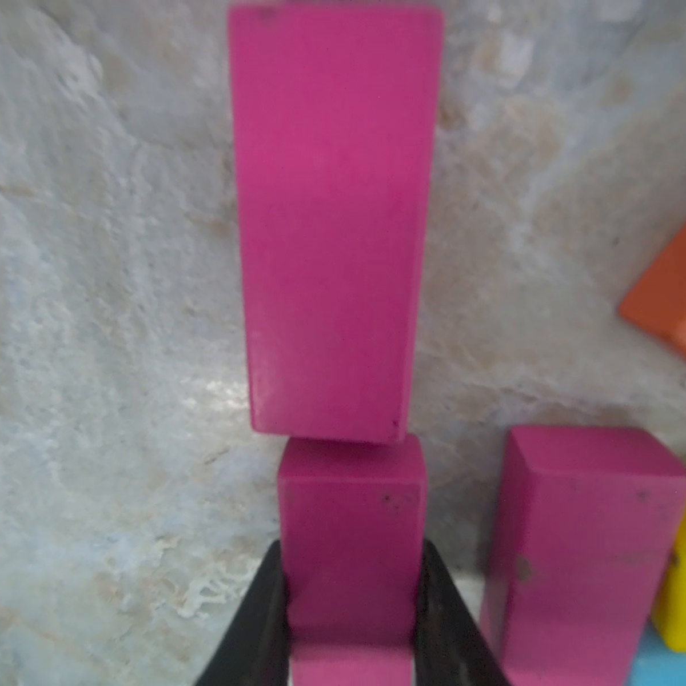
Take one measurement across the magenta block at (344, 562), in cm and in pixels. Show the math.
True span ≈ 2.7 cm
Opposite edges: (282, 564), (420, 560)
Apparent span = √((420 − 282)² + (564 − 560)²) = 138 px
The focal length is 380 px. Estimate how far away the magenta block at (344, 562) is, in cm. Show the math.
Distance = focal length × true span ÷ apparent span = 380 × 2.7 ÷ 138 = 7.4 cm
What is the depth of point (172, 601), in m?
0.11
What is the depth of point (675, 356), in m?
0.08
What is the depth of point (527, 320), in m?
0.08
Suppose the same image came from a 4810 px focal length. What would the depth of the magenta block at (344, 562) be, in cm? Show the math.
Distance = focal length × true span ÷ apparent span = 4810 × 2.7 ÷ 138 = 94.1 cm
